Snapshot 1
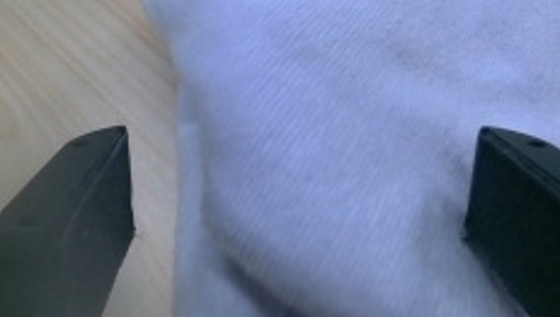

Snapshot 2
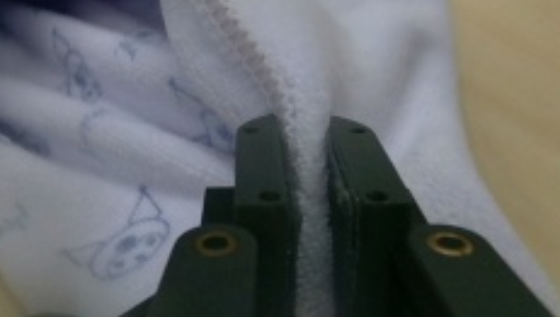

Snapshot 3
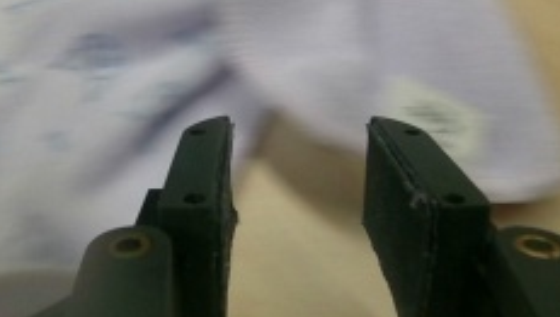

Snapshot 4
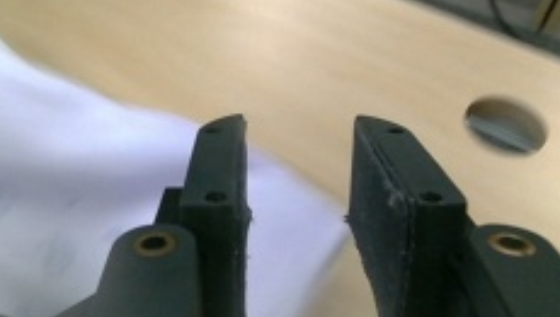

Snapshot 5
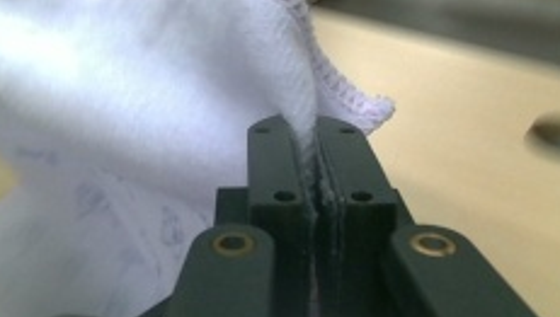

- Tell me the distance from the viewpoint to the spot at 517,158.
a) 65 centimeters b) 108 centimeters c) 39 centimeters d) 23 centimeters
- c
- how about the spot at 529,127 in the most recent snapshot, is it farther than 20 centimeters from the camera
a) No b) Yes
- b
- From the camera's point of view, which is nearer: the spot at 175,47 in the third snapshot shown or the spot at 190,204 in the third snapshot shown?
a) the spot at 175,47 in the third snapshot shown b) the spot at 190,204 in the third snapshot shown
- b
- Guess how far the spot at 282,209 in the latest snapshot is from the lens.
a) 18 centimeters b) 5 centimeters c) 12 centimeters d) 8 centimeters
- d
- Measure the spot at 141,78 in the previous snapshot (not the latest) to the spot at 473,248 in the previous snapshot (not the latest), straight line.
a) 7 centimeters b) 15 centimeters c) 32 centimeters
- c
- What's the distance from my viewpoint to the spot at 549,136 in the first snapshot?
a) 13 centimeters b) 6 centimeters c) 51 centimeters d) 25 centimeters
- a
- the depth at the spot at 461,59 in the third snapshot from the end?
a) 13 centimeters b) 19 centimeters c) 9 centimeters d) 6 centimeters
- b
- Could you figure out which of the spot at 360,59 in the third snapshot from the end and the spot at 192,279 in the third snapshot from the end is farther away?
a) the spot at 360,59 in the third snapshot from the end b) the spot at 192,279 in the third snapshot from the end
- a
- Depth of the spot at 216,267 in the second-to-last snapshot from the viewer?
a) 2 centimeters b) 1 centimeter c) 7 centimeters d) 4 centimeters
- c
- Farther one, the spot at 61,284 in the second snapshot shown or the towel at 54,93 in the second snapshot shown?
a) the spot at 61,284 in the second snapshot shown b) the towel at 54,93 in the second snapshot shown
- b
